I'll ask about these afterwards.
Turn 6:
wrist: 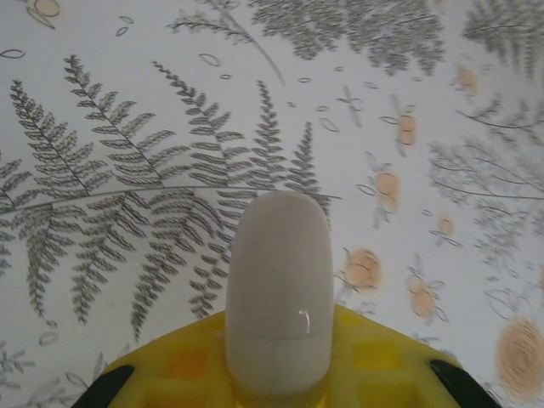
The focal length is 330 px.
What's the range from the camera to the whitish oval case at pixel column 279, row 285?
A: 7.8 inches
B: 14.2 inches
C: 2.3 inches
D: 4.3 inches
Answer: C
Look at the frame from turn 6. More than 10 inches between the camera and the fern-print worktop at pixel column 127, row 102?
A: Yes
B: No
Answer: B
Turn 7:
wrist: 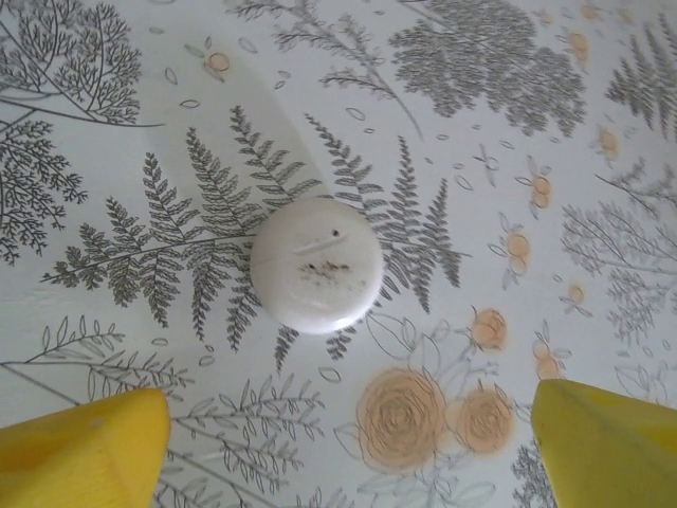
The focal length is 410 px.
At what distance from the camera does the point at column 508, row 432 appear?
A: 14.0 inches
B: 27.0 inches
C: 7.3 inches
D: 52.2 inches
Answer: C
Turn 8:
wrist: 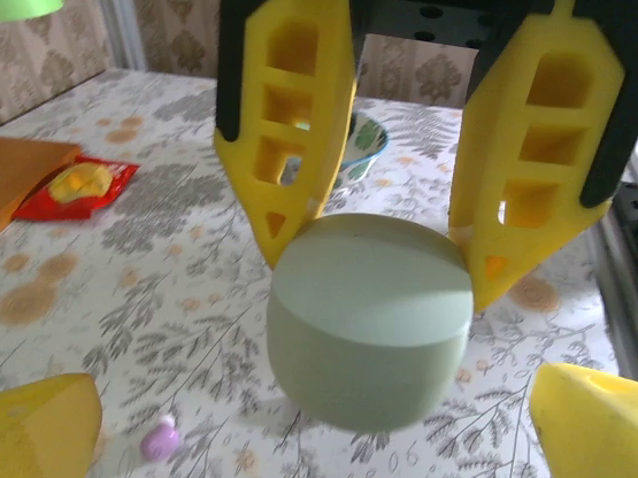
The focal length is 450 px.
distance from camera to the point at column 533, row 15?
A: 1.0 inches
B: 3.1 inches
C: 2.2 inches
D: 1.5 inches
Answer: B
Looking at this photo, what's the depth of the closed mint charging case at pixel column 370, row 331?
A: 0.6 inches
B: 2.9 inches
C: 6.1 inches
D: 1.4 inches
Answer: B
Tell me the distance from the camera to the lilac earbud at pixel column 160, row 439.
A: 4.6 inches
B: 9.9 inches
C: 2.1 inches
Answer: B
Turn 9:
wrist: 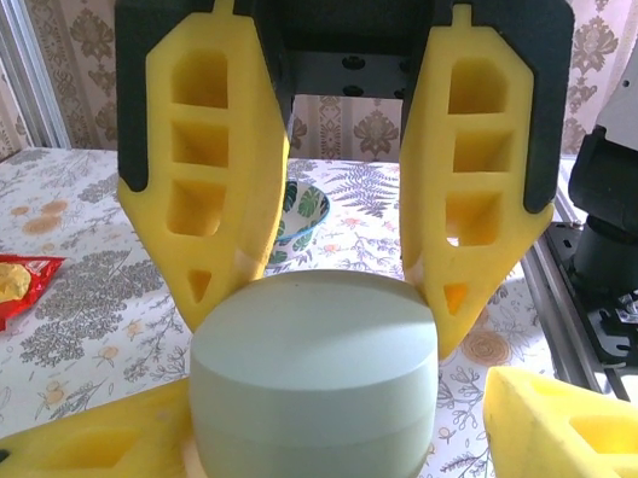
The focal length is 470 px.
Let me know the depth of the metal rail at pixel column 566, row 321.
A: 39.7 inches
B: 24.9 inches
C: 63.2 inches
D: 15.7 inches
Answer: D
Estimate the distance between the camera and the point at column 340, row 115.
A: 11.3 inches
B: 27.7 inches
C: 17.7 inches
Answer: B
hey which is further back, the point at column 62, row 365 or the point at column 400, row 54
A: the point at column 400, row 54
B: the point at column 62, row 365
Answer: B
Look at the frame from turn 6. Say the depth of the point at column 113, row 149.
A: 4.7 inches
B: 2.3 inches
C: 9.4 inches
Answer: A
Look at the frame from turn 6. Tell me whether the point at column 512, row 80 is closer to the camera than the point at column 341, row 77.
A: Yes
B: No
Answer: B
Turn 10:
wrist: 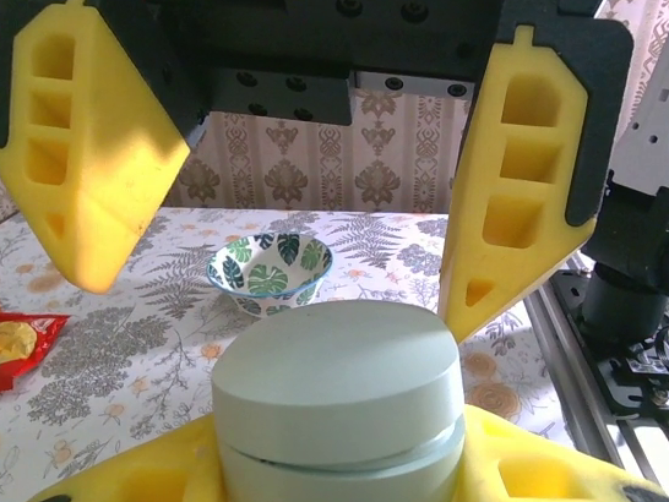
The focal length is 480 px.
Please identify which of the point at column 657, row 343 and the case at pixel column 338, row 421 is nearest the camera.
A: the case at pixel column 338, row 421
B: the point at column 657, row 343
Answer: A
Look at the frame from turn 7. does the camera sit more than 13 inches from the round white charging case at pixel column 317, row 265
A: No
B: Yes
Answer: A
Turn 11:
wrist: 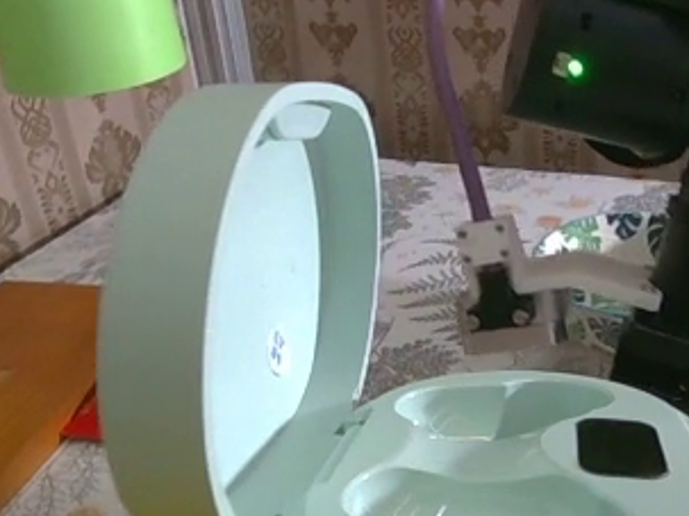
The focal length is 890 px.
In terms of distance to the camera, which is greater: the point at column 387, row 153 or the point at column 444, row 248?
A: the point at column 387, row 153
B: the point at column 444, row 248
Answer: A
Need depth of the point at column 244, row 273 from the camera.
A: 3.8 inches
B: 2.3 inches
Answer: A
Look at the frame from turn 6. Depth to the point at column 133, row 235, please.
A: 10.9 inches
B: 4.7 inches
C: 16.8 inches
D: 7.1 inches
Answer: B
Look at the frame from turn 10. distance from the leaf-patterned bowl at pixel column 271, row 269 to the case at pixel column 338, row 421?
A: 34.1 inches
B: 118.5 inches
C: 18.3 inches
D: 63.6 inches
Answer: C
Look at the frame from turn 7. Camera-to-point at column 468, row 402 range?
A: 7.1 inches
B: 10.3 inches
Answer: A
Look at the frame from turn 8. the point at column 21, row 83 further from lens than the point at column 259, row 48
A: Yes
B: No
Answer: A
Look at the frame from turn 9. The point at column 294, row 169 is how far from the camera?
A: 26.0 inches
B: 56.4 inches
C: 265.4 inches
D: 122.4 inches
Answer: A
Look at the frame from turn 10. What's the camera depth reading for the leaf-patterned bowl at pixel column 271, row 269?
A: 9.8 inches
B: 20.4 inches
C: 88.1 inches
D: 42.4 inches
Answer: B
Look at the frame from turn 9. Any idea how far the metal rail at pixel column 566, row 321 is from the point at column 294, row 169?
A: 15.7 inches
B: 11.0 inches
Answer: A
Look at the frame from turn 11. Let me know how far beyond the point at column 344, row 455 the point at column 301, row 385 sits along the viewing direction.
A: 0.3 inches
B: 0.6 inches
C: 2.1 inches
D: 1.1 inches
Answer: D
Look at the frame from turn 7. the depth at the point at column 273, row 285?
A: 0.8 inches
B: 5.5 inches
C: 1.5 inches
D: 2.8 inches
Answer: B
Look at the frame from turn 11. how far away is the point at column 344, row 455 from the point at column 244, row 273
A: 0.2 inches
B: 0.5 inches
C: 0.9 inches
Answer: C
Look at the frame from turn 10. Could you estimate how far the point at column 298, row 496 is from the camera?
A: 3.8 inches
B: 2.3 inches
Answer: B
